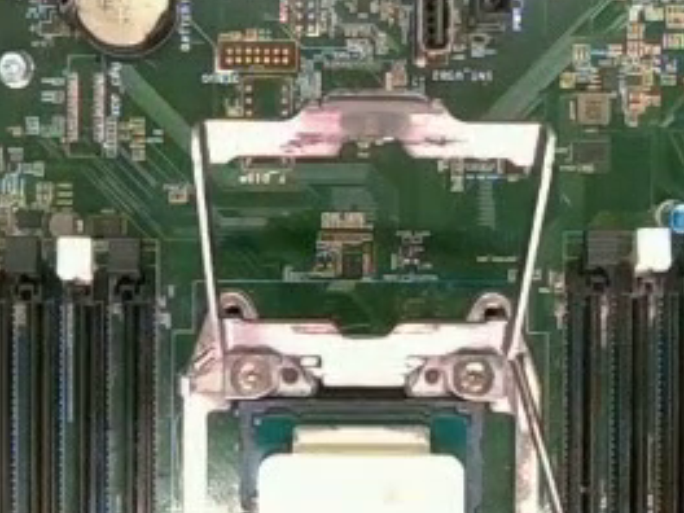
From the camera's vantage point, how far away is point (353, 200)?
0.220m

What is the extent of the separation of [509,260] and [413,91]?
42 mm

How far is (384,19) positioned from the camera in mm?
219

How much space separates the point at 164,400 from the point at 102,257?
35mm

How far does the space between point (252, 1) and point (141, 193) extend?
1.88 inches

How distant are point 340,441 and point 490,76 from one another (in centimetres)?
8.4

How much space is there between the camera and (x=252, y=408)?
0.216 meters

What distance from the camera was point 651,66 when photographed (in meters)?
0.220

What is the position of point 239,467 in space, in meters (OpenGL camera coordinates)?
(-0.022, -0.045, -0.219)

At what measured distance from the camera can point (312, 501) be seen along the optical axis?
21.4 cm

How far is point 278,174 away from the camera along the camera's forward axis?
0.220m

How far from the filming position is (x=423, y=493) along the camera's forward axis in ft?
0.701

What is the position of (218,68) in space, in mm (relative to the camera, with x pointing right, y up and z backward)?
(-26, 40, -219)

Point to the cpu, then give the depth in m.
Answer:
(358, 501), 0.214 m

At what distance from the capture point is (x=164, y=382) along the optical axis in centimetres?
22.1
